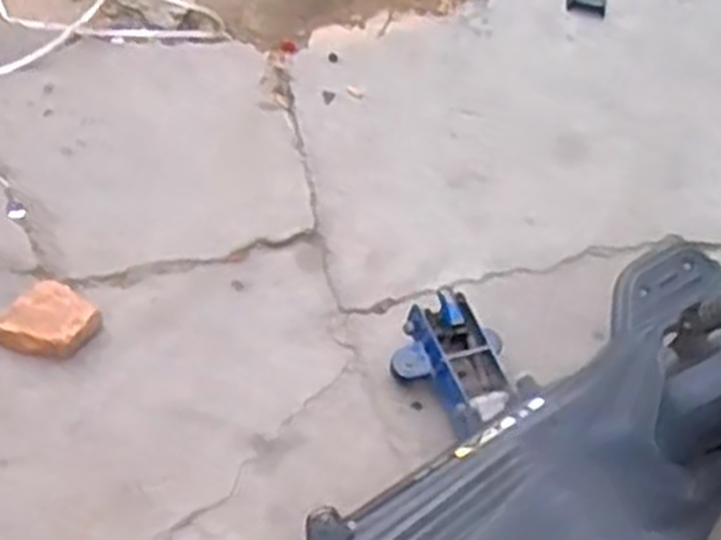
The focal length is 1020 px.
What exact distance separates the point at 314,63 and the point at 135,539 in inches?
39.45

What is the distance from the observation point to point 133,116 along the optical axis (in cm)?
187.2

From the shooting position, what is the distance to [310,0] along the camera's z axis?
2.16 meters

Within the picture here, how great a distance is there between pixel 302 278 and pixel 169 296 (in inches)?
8.63

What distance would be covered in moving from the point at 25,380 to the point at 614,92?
48.89 inches

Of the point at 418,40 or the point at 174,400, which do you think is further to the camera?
the point at 418,40

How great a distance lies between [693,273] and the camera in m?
1.36

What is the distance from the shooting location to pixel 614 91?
6.673 feet

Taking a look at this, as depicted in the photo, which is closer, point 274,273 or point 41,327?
point 41,327

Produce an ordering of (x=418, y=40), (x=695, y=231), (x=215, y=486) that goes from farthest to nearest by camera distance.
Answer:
(x=418, y=40) → (x=695, y=231) → (x=215, y=486)

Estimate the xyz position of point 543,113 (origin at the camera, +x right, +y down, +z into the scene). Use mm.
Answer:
(353, -303, 1978)

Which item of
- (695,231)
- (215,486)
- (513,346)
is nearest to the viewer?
(215,486)

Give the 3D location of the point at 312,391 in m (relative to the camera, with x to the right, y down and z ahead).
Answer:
(-0.074, 0.188, 1.569)

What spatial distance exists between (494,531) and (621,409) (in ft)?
0.70

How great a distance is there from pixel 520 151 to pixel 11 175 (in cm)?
92.4

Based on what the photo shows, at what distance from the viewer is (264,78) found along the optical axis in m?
1.97

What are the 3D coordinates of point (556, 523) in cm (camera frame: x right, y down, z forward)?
(21.1, 27.4, 111.0)

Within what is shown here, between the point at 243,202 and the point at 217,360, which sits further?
the point at 243,202

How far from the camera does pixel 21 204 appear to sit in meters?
1.72

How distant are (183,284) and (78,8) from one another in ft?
2.50

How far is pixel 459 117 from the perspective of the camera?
6.329 feet

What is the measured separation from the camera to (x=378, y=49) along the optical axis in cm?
203.6

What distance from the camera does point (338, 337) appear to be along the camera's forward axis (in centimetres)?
162.4
